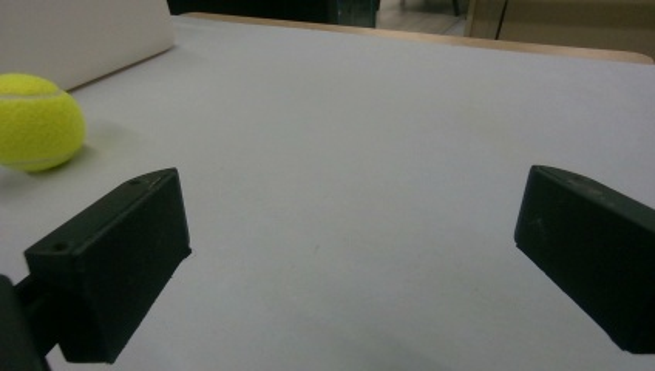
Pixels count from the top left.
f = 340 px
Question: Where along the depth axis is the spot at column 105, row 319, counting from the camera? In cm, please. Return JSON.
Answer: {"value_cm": 6.1}

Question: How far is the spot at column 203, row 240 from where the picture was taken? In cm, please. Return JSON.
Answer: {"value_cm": 18.5}

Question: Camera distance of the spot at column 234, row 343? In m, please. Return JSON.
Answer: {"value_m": 0.139}

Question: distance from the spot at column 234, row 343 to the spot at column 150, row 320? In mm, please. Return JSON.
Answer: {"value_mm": 42}

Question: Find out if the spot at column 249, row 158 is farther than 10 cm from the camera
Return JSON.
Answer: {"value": true}

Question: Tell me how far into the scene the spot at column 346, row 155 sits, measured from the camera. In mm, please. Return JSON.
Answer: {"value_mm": 236}

